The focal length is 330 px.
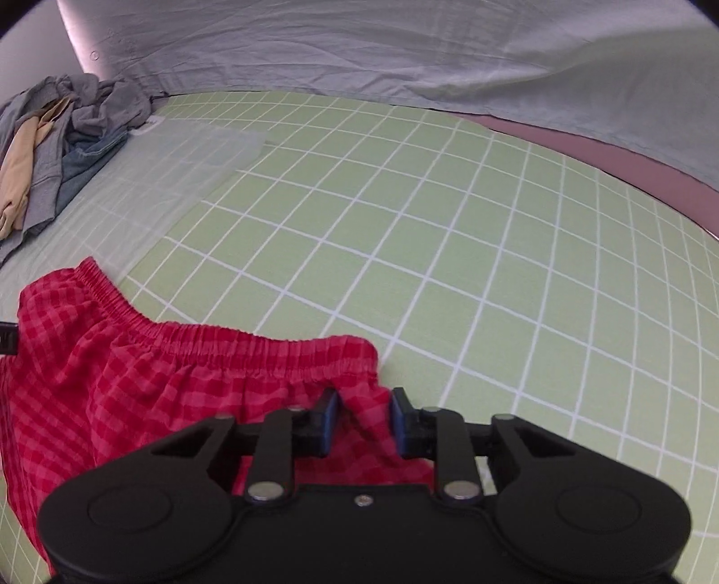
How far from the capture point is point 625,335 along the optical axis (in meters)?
0.173

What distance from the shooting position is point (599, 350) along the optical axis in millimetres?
171

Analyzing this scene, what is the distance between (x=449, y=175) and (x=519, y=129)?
120 millimetres

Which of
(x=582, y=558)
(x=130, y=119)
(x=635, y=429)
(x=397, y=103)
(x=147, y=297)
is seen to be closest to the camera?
(x=582, y=558)

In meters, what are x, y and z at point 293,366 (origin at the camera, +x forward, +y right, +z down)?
(0.152, -0.035, 0.026)

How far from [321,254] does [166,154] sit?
0.282 metres

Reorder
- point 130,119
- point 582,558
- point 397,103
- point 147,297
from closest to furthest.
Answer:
point 582,558, point 147,297, point 397,103, point 130,119

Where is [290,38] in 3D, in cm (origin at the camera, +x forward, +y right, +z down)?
(32.4, -10.2, -36.0)

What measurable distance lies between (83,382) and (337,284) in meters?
0.173

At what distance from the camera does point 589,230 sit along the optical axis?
0.220m

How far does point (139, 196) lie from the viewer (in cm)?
28.3

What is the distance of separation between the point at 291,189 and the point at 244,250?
0.227ft

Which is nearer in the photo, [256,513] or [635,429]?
[256,513]

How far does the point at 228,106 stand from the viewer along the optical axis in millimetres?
371

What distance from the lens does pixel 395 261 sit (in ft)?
0.695

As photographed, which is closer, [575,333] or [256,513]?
[256,513]

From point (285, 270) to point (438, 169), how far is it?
0.154 m

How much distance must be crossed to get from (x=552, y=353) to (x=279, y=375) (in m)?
0.151

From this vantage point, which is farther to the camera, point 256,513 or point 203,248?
point 203,248

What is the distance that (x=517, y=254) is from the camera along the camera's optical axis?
0.689 ft

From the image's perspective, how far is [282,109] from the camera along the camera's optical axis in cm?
34.3

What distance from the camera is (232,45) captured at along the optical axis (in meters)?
0.358

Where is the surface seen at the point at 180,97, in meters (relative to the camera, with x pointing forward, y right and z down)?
(0.432, -0.330, -0.378)
